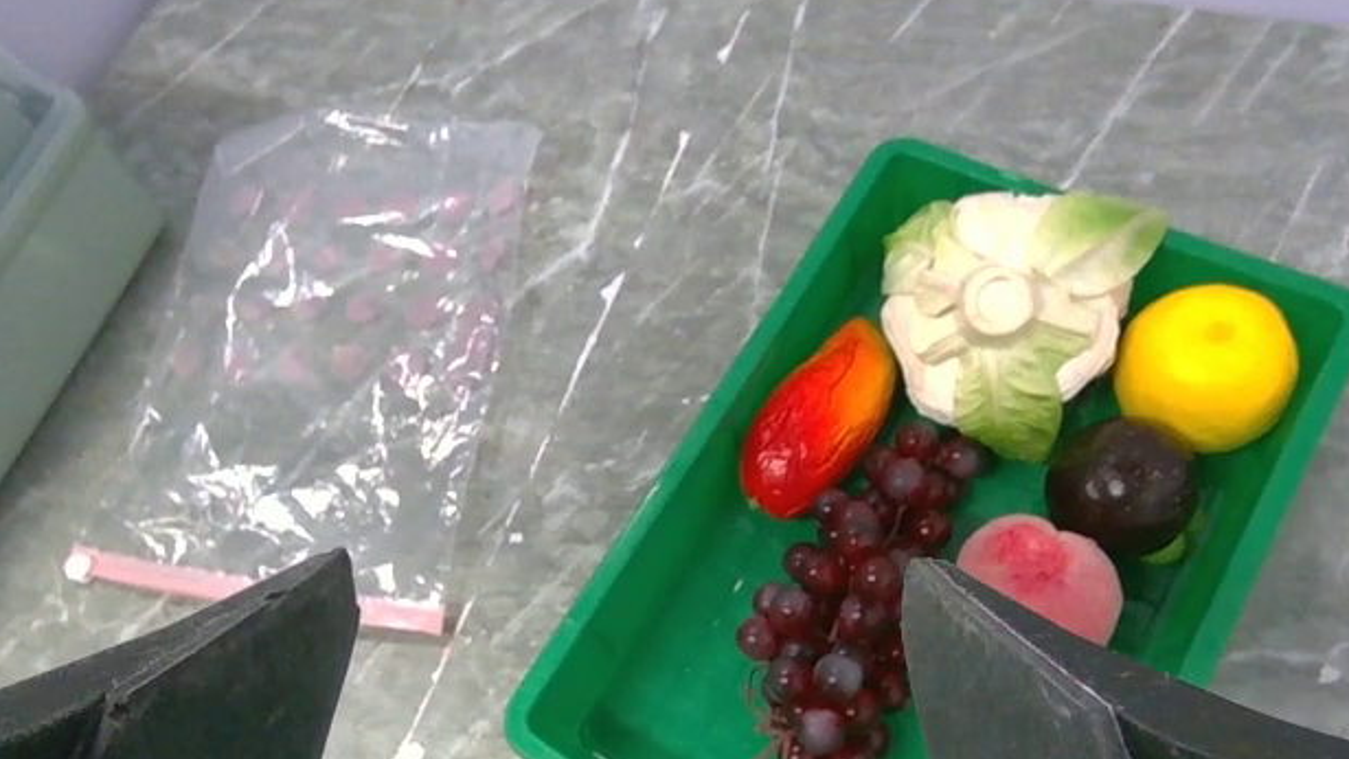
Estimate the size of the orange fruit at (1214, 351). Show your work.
Actual size ≈ 7.3 cm
Edges: (1173, 436), (1245, 288)
Size in pixels = sqrt((1245 - 1173)^2 + (436 - 288)^2) = 165 px
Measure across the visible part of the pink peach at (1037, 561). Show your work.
Actual size ≈ 6.6 cm
Edges: (979, 528), (1120, 609)
Size in pixels = sqrt((1120 - 979)^2 + (609 - 528)^2) = 163 px
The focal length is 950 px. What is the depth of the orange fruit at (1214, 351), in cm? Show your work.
Depth = focal length * actual size / size in pixels = 950 * 7.3 / 165 = 42.0 cm
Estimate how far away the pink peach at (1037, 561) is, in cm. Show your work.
Depth = focal length * actual size / size in pixels = 950 * 6.6 / 163 = 38.5 cm
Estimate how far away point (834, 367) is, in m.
0.479
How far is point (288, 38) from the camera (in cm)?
73.8
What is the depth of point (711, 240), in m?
0.584
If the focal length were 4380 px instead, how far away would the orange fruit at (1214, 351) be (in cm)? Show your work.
Depth = focal length * actual size / size in pixels = 4380 * 7.3 / 165 = 193.8 cm
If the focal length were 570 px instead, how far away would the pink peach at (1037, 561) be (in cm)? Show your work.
Depth = focal length * actual size / size in pixels = 570 * 6.6 / 163 = 23.1 cm
